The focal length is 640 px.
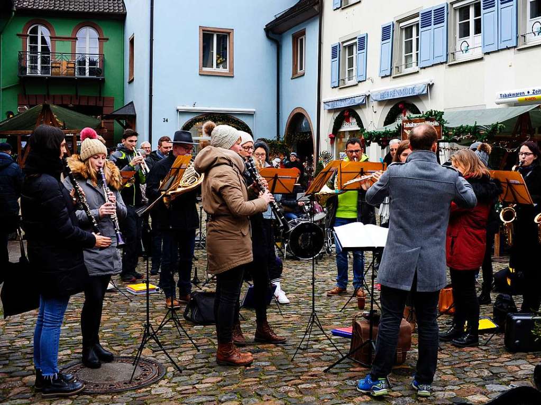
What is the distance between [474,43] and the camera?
16.0 metres

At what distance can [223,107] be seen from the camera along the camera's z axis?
1011 inches

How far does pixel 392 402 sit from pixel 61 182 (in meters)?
2.88

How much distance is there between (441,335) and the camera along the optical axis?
6253 millimetres

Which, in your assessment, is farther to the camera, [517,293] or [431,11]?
[431,11]

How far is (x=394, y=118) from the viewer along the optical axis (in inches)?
739

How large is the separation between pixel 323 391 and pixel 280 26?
72.4ft

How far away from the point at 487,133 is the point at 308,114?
13.0m

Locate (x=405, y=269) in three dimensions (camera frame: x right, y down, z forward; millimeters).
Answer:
(960, 472, 4523)

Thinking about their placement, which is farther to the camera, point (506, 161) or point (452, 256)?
point (506, 161)

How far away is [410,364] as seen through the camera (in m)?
5.39

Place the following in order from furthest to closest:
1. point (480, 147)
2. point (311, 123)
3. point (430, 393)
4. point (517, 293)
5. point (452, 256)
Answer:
point (311, 123) > point (480, 147) > point (517, 293) > point (452, 256) > point (430, 393)

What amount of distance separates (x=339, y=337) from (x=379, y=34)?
1506cm

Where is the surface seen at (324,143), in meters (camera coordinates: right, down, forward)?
(1.96, -2.11, 22.97)

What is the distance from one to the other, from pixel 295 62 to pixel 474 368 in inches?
826

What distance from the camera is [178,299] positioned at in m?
7.78

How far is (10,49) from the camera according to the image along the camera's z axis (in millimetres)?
28489

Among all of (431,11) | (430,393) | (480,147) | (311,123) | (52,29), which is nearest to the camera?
(430,393)

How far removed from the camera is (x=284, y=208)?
1224 cm

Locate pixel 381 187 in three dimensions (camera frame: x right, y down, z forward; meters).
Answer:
(0.81, -0.11, 4.64)

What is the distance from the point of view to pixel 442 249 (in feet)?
15.1

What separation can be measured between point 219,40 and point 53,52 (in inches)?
327

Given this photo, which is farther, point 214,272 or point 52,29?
point 52,29
